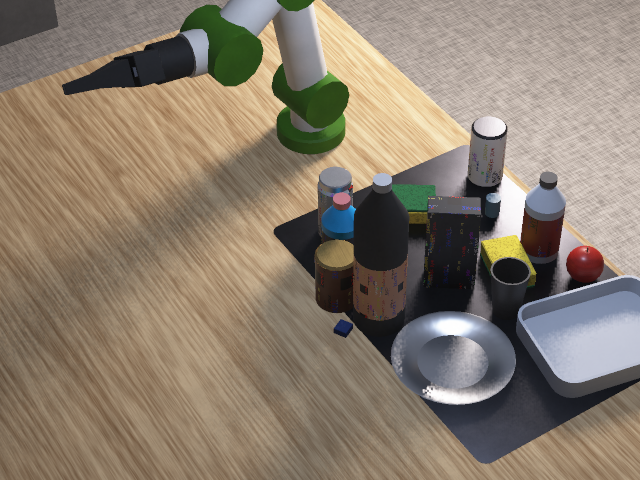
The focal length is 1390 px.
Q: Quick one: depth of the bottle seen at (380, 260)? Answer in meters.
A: About 2.21m from the camera.
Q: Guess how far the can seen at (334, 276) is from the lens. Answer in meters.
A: It's about 2.31m away.
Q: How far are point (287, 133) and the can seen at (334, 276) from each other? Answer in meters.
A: Best guess: 0.46m.
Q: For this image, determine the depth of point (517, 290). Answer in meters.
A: 2.30m from the camera.
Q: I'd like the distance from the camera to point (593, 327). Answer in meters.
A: Roughly 2.34m.
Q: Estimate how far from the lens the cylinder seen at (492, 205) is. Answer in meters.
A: Close to 2.52m.
